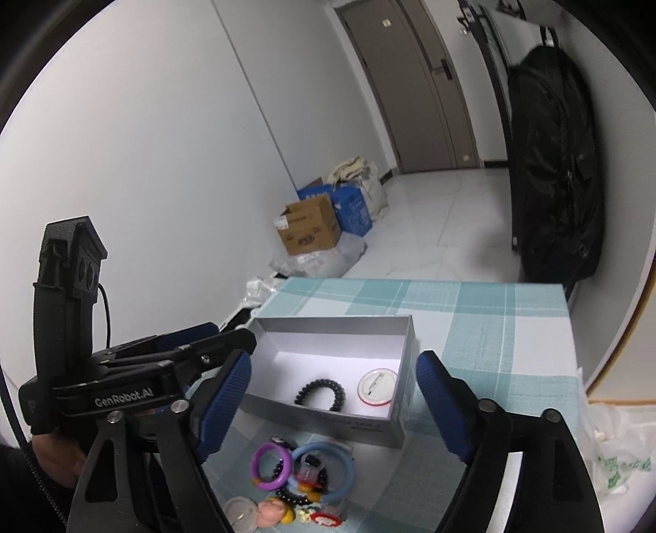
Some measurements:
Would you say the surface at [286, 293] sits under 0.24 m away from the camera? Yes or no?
No.
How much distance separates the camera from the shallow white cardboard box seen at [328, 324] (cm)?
The camera is 24.5 cm from the shallow white cardboard box seen at [328, 324].
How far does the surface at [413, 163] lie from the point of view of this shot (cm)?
The camera is 221.7 cm from the surface at [413, 163].
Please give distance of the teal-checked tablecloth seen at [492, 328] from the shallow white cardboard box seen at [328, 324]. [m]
Approximately 0.171 m.
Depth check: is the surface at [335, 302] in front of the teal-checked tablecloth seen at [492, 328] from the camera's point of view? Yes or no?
No.
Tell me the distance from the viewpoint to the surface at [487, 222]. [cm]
Looks like 115.2 cm.
